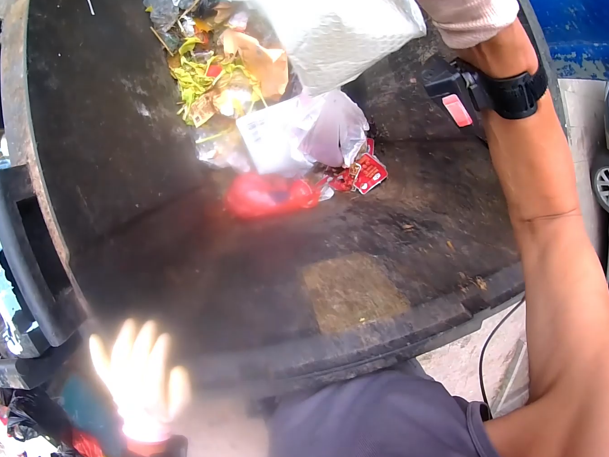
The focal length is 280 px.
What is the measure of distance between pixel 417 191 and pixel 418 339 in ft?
1.919

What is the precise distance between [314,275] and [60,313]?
0.391 metres

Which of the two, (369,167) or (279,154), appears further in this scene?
(369,167)

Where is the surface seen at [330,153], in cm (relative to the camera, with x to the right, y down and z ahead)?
(8.4, -22.9, 83.6)

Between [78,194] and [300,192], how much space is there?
0.786 meters

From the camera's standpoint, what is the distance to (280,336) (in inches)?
13.65

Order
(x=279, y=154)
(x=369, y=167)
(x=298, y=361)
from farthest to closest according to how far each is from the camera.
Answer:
(x=369, y=167), (x=279, y=154), (x=298, y=361)

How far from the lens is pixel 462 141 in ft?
1.658

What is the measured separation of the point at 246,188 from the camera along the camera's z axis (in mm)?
879

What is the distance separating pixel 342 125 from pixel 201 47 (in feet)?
1.762

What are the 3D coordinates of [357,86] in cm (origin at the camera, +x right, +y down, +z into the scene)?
(20.0, -50.2, 88.6)

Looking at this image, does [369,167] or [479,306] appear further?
[369,167]

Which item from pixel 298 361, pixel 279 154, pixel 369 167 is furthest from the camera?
pixel 369 167

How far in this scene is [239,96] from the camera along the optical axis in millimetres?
787

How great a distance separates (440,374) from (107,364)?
2066mm

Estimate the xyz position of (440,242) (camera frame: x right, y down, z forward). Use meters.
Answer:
(0.270, 0.025, 0.503)

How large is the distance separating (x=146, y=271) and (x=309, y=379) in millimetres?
293

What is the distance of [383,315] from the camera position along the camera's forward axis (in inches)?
13.85

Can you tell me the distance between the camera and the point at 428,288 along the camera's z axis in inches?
15.11

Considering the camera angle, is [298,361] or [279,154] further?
[279,154]

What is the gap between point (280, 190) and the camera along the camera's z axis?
3.077 ft

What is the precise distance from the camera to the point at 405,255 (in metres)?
0.488

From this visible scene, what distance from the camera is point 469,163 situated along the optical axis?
0.510 m
